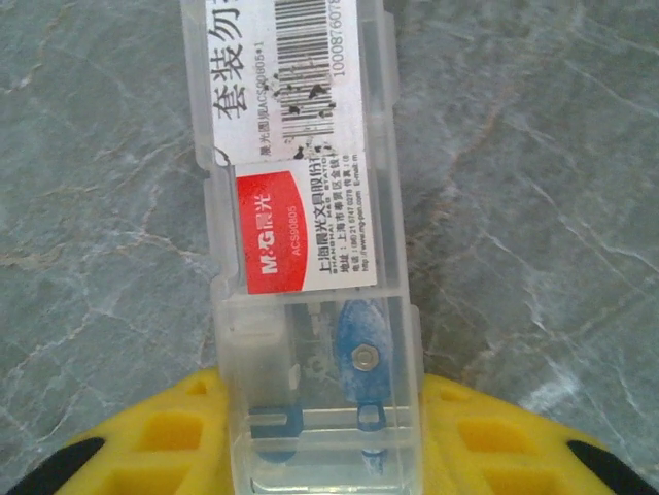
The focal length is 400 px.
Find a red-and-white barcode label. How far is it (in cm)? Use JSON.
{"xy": [286, 98], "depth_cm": 7.5}
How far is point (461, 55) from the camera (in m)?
0.091
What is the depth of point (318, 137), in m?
0.075
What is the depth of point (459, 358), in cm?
9.4
